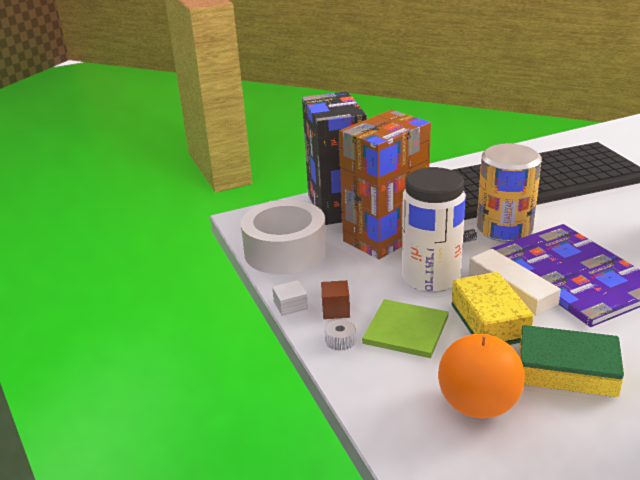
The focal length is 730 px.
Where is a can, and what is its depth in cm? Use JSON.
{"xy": [508, 191], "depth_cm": 91.1}
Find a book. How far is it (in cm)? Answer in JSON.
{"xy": [578, 272], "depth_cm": 86.6}
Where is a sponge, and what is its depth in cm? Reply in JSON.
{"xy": [571, 360], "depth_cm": 70.4}
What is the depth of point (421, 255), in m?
0.835
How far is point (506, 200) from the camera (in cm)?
91.8
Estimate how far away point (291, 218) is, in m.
0.975
